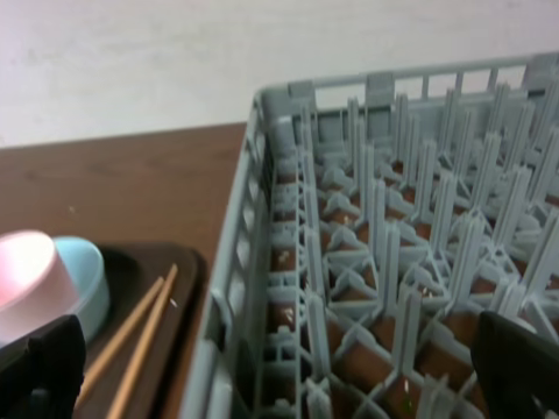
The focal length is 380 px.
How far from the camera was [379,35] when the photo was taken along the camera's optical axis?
0.513 m

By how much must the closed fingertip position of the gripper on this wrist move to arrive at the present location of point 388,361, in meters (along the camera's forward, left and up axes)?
(0.165, -0.075, -0.070)

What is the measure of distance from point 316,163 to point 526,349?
0.398 metres

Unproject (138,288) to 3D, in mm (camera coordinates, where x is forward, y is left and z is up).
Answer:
(356, 133, -74)

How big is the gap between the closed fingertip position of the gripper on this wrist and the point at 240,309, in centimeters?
15.1

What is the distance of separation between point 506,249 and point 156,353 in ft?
0.985

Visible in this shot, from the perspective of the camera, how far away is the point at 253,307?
0.268 metres

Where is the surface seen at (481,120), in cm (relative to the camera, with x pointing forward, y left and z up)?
(43.7, -23.6, 10.4)

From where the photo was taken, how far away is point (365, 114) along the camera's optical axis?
1.499 ft

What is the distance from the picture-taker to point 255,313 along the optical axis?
0.895 feet

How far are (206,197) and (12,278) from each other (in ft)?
0.724

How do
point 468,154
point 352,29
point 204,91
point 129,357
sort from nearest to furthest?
1. point 129,357
2. point 468,154
3. point 352,29
4. point 204,91

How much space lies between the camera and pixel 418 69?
0.434m

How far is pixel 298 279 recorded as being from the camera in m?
0.318

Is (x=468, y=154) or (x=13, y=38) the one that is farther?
(x=13, y=38)

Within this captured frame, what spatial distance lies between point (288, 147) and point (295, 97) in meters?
0.064

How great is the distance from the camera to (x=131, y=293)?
0.352 m

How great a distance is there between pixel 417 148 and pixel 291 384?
0.394 meters

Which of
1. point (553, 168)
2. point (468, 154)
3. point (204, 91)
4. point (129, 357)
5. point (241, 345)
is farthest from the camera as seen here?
point (204, 91)

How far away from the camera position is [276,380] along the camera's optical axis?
67 mm

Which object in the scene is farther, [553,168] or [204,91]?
[204,91]

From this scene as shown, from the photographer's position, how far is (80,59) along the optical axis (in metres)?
0.558

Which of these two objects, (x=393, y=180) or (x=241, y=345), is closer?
(x=241, y=345)

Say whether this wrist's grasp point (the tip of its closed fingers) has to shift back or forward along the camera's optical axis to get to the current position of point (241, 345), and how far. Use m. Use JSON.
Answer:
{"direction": "forward", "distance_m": 0.137}

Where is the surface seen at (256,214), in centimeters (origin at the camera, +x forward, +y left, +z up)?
(32.4, 1.9, -0.4)

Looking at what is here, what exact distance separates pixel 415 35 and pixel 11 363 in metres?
0.566

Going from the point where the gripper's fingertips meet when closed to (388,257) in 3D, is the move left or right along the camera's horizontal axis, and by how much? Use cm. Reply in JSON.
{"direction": "right", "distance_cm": 7.4}
